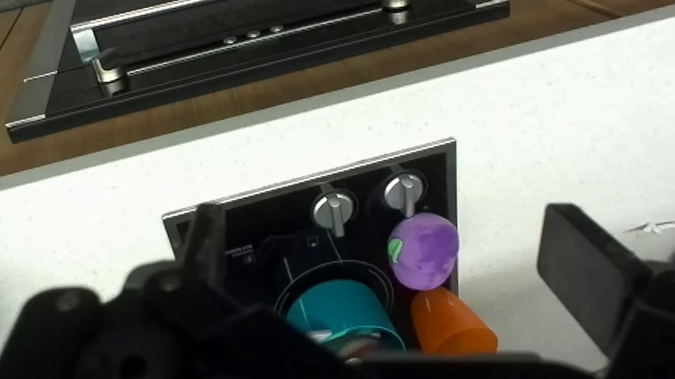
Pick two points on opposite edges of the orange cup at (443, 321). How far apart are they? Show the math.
Physical span ≈ 7.6 cm
Edge pixels: (413, 321), (482, 321)
Apparent span = 482 - 413 = 69 px
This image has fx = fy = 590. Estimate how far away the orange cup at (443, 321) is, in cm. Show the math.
Depth = focal length · physical span / apparent span = 590 · 7.6 / 69 = 65.0 cm
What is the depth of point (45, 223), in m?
0.55
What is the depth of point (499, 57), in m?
0.55
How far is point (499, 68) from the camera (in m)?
0.55
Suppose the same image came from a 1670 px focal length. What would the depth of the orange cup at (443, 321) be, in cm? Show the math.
Depth = focal length · physical span / apparent span = 1670 · 7.6 / 69 = 183.9 cm
